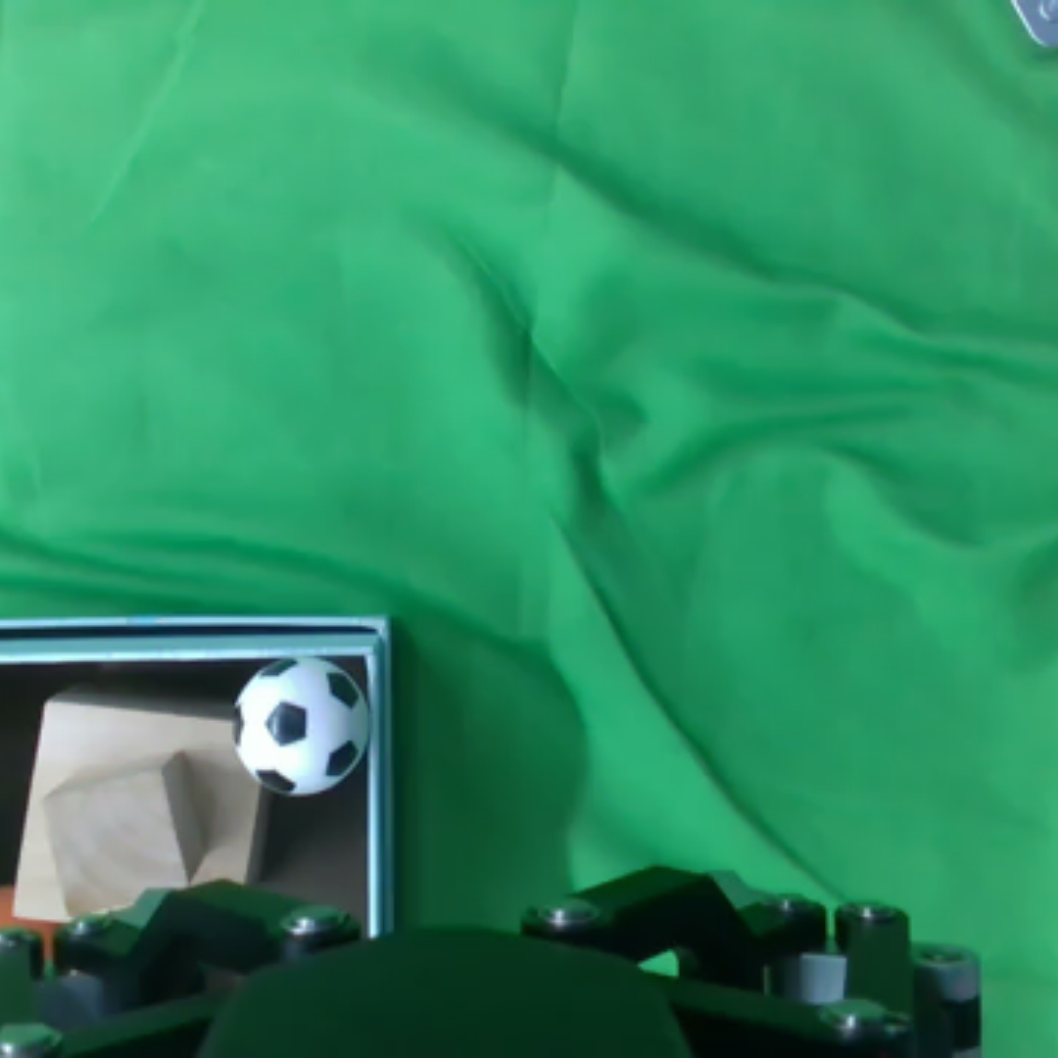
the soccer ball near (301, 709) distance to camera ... 33.0 centimetres
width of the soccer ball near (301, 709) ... 3.4 centimetres
